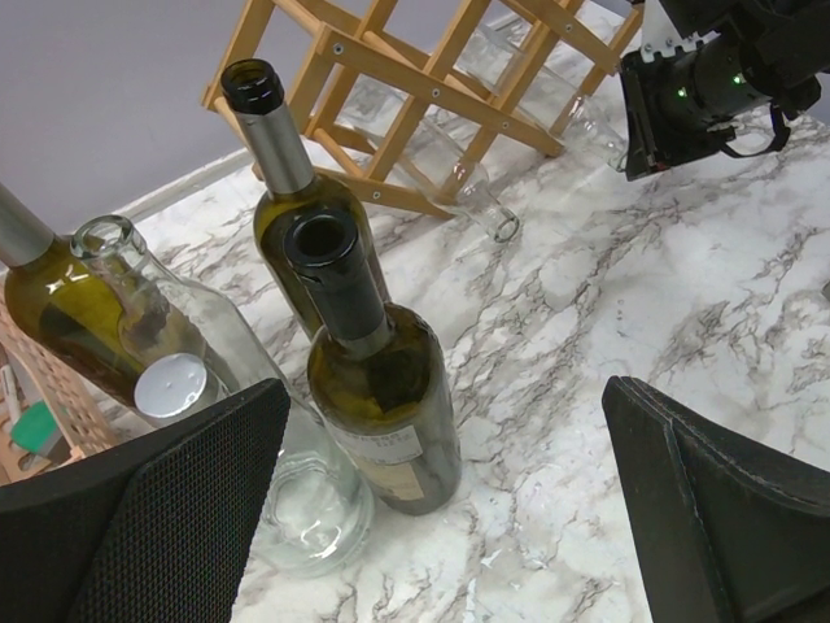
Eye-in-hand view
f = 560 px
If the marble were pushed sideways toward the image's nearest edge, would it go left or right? Right.
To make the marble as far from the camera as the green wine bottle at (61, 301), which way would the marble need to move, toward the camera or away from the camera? Toward the camera.
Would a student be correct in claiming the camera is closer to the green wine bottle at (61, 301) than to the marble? Yes.
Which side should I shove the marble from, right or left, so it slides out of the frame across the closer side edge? Left.
